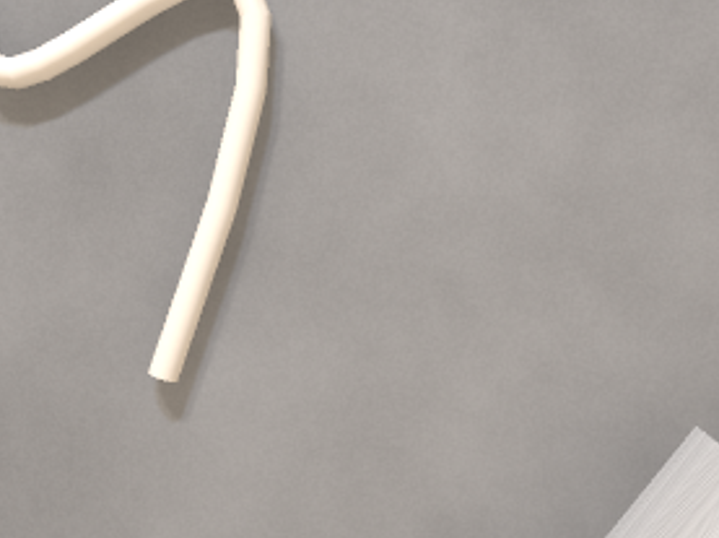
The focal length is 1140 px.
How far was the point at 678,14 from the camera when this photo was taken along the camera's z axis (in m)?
0.218

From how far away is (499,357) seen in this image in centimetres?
22.3

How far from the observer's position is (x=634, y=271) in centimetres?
22.1

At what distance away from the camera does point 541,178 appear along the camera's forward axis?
22.2 cm

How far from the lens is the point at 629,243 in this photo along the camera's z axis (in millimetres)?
221

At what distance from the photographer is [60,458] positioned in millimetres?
231
